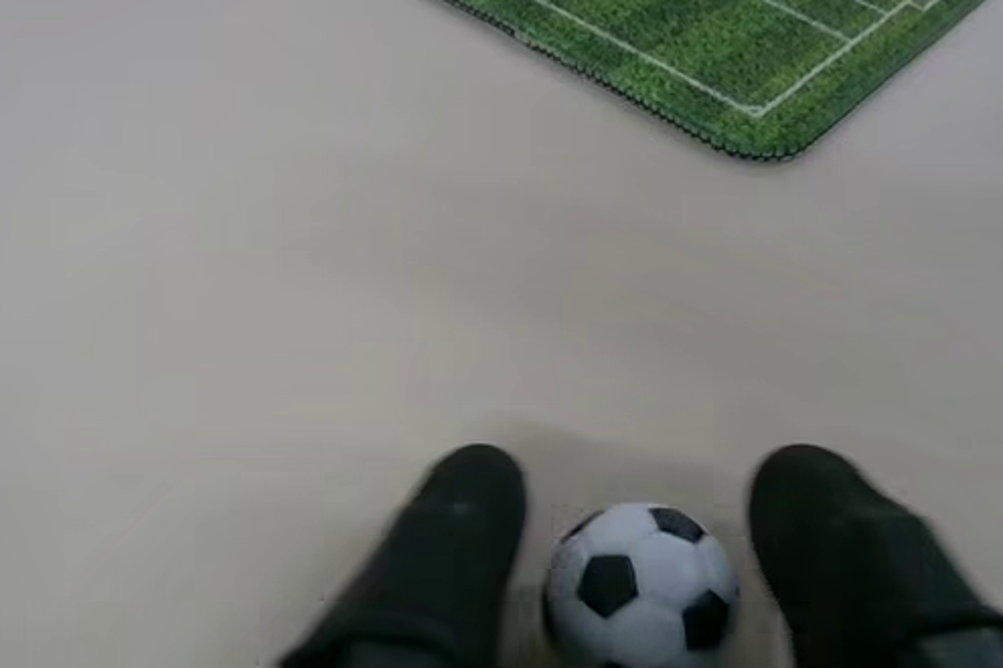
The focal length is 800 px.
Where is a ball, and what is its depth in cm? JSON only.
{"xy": [639, 592], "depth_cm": 8.9}
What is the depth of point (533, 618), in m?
0.090
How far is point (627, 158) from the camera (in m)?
0.150
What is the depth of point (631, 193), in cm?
14.4
